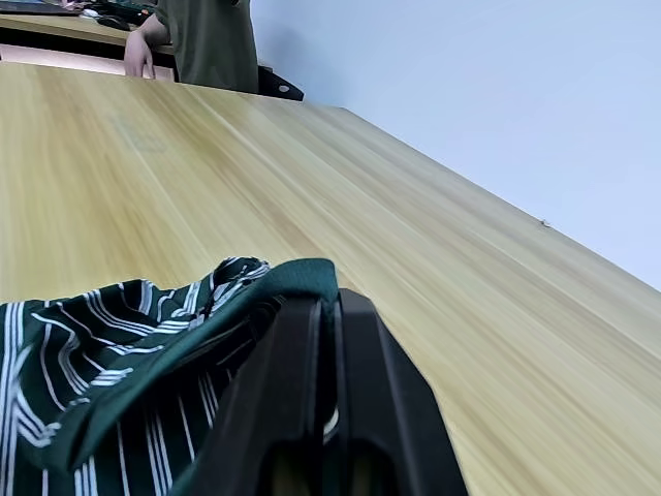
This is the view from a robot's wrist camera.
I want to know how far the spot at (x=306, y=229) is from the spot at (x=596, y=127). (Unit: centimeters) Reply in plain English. Approximately 56.4 cm.
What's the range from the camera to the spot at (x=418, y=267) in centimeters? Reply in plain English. Its depth is about 42.3 cm.
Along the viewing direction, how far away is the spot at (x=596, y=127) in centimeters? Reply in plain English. 55.8 cm from the camera.
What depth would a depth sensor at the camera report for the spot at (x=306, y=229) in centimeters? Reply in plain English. Approximately 41.9 cm.
